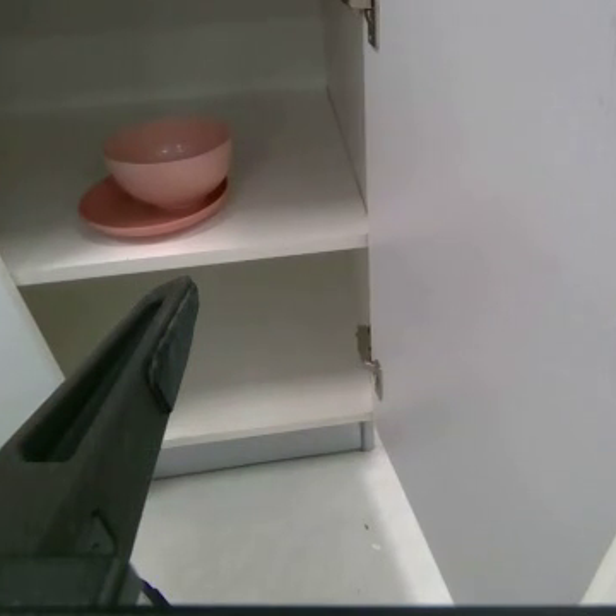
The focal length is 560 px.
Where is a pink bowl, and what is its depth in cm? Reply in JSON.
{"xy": [148, 146], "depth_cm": 66.1}
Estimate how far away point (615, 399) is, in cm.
25.8
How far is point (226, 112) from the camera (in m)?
0.829
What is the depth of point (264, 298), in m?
0.906
